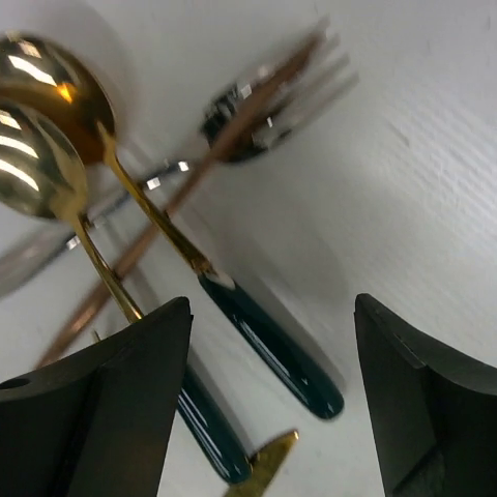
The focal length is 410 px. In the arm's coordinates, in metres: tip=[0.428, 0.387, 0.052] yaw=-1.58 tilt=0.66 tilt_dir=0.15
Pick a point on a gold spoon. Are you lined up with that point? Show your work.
Gold spoon: pixel (11, 149)
Going straight down, the gripper lands at: (279, 289)
Gap right in the image ≈ -0.080 m
Gap up in the image ≈ 0.056 m
Image right, in the arm's axes = (cos(yaw), sin(yaw)) = (cos(-1.58), sin(-1.58)) = (-0.009, -1.000)
Image up, in the arm's axes = (-sin(yaw), cos(yaw)) = (1.000, -0.009)
Move = gap right * image right + gap up * image up = -0.080 * (-0.009, -1.000) + 0.056 * (1.000, -0.009) = (0.057, 0.079) m
Goal = tip + move = (0.428, 0.387) + (0.057, 0.079) = (0.485, 0.466) m
Length of the move = sqrt(0.057^2 + 0.079^2) = 0.097 m
Lined up (within 0.02 m)? 0.097 >= 0.02, so no
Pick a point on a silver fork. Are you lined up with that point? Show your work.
Silver fork: pixel (309, 95)
Going straight down, the gripper lands at: (279, 289)
Gap right in the image ≈ 0.012 m
Gap up in the image ≈ 0.073 m
Image right, in the arm's axes = (cos(yaw), sin(yaw)) = (cos(-1.58), sin(-1.58)) = (-0.009, -1.000)
Image up, in the arm's axes = (-sin(yaw), cos(yaw)) = (1.000, -0.009)
Move = gap right * image right + gap up * image up = 0.012 * (-0.009, -1.000) + 0.073 * (1.000, -0.009) = (0.073, -0.013) m
Goal = tip + move = (0.428, 0.387) + (0.073, -0.013) = (0.501, 0.374) m
Length of the move = sqrt(0.073^2 + (-0.013)^2) = 0.074 m
Lined up (within 0.02 m)? 0.074 >= 0.02, so no
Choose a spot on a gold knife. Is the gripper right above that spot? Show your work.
Gold knife: pixel (269, 458)
Going straight down, the gripper lands at: (279, 289)
Gap right in the image ≈ -0.007 m
Gap up in the image ≈ -0.083 m
Image right, in the arm's axes = (cos(yaw), sin(yaw)) = (cos(-1.58), sin(-1.58)) = (-0.009, -1.000)
Image up, in the arm's axes = (-sin(yaw), cos(yaw)) = (1.000, -0.009)
Move = gap right * image right + gap up * image up = -0.007 * (-0.009, -1.000) + (-0.083) * (1.000, -0.009) = (-0.083, 0.008) m
Goal = tip + move = (0.428, 0.387) + (-0.083, 0.008) = (0.345, 0.395) m
Length of the move = sqrt((-0.083)^2 + 0.008^2) = 0.083 m
Lined up (within 0.02 m)? 0.083 >= 0.02, so no
